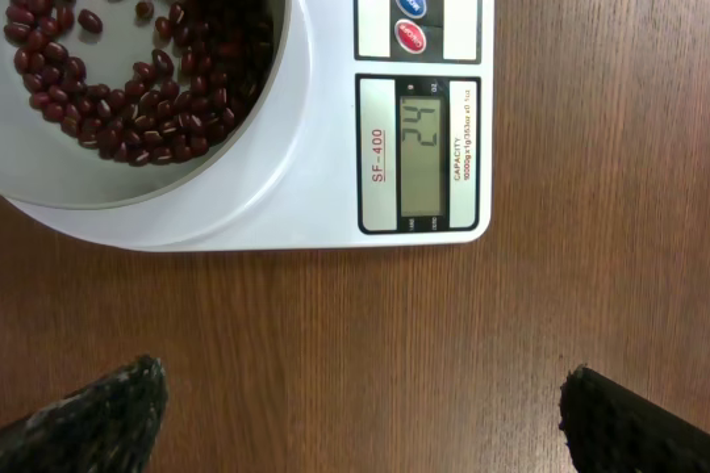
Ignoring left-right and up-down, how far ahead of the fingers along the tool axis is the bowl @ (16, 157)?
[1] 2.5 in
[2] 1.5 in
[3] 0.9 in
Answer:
[1]
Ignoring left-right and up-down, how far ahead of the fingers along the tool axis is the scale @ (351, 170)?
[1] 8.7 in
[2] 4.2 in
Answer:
[2]
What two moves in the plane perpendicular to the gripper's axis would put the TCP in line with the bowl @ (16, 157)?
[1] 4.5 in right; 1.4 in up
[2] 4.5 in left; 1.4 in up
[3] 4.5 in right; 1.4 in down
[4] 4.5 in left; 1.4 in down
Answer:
[2]
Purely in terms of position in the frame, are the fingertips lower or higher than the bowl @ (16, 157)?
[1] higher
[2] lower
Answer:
[2]
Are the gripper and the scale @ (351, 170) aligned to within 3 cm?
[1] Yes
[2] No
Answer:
[1]
